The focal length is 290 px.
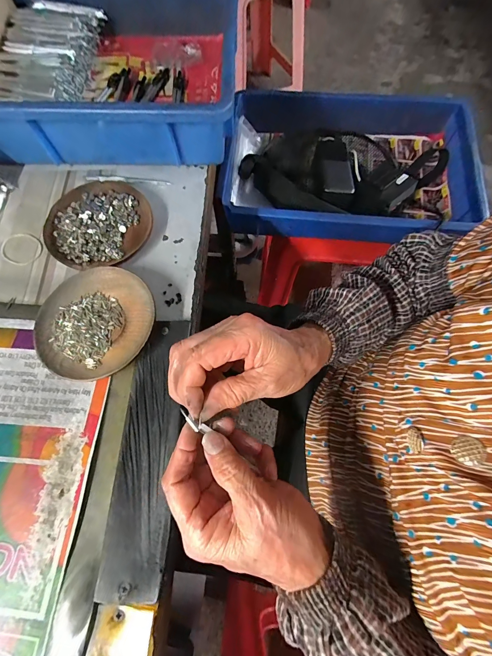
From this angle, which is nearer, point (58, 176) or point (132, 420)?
point (132, 420)

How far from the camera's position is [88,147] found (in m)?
0.365

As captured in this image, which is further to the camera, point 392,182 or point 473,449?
point 392,182

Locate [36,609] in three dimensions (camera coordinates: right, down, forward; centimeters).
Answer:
(-15.8, 21.4, 21.5)

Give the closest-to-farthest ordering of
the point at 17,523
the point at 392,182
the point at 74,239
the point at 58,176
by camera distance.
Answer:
the point at 17,523
the point at 74,239
the point at 58,176
the point at 392,182

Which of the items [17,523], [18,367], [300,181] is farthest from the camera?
[300,181]

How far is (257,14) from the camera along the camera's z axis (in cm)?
123.3

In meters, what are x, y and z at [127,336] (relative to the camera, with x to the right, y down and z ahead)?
(-0.113, 0.010, 0.284)

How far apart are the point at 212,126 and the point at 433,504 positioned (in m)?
0.400

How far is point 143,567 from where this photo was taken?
218mm

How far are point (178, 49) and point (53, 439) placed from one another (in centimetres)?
55.0

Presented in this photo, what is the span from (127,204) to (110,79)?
23.2cm

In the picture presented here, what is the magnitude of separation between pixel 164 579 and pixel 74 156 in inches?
18.04

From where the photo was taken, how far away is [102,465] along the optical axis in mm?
250

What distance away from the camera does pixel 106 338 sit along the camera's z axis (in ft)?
0.941

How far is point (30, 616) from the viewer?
21.4 cm

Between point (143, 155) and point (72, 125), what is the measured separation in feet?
0.242

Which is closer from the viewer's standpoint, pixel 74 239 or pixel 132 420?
pixel 132 420

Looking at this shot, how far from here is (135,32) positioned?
486mm

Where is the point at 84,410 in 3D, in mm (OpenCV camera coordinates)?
(-149, 78, 271)

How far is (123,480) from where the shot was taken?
0.241m

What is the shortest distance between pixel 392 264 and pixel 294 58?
5.011 feet

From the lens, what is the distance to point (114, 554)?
0.223 m
